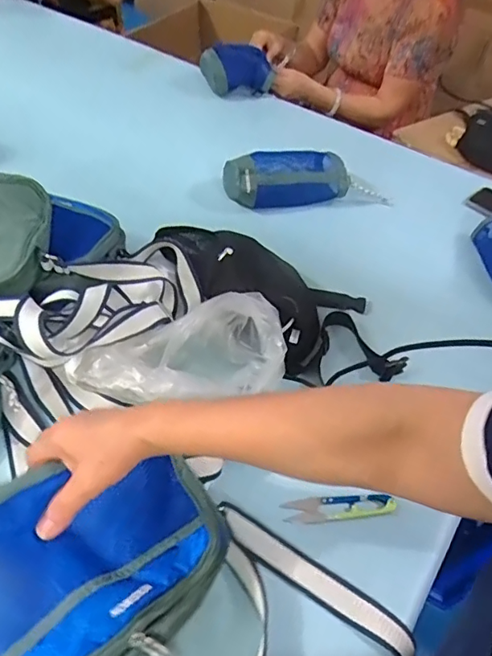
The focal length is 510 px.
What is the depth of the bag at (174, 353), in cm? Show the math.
Edge pixels: (70, 381), (282, 328)
Actual size ≈ 25.3 cm
Size in pixels = √((282 − 70)² + (381 − 328)²) = 219 px
Distance from the camera = focal length × actual size / size in pixels = 510 × 25.3 / 219 = 58.9 cm
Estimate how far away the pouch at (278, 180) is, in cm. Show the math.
Edge pixels: (222, 181), (349, 177)
Actual size ≈ 22.8 cm
Size in pixels = √((349 − 222)² + (181 − 177)²) = 127 px
Distance from the camera = focal length × actual size / size in pixels = 510 × 22.8 / 127 = 91.6 cm
